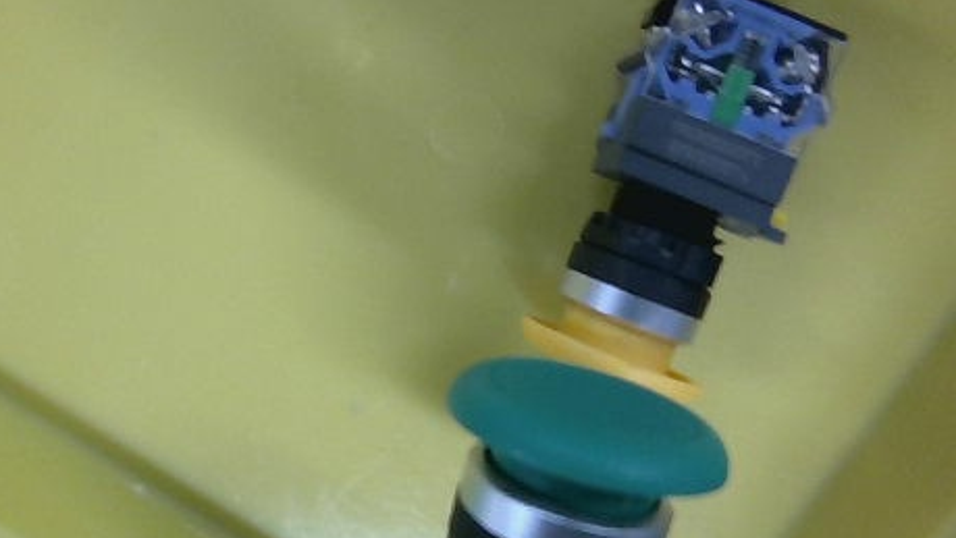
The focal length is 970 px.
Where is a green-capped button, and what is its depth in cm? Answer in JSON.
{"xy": [587, 439], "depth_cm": 13.7}
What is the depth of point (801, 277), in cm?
21.6
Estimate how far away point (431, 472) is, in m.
0.223
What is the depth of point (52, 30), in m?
0.207
